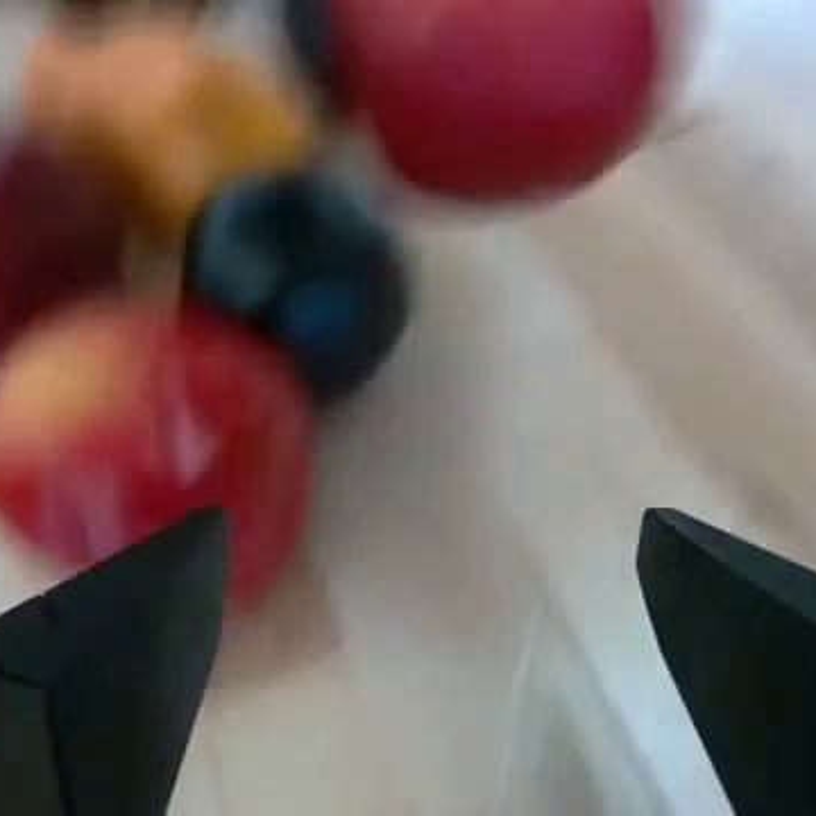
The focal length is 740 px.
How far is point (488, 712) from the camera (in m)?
0.14
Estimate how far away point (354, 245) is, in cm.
15.9
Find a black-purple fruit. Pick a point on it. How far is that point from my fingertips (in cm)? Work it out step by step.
Where the fingertips would meet: pixel (438, 540), depth ≈ 10.9 cm
Black-purple fruit: pixel (300, 270), depth ≈ 15.5 cm
Ahead = object depth - fingertip depth = 15.5 - 10.9 = 4.6 cm
Right of the fingertips ≈ -2.5 cm
Down from the fingertips ≈ -4.9 cm
Straight-line distance = √(ahead² + right² + down²) = √(4.6² + (-2.5)² + (-4.9)²) = 7.2 cm
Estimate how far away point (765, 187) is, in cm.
21.7
